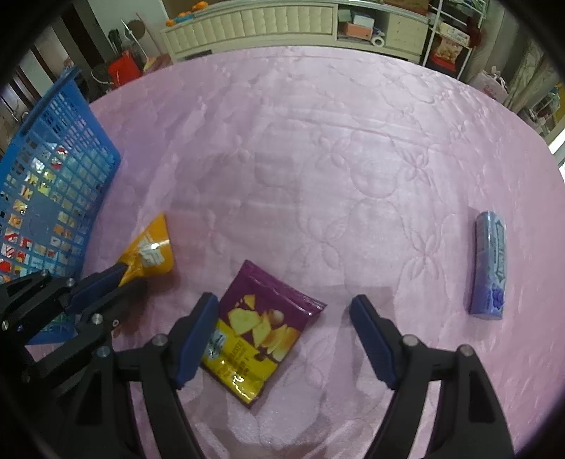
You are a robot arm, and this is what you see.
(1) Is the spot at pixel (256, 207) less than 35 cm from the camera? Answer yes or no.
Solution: Yes.
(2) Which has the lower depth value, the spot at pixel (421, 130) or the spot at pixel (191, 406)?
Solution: The spot at pixel (191, 406).
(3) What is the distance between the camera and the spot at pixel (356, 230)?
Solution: Approx. 14 cm.
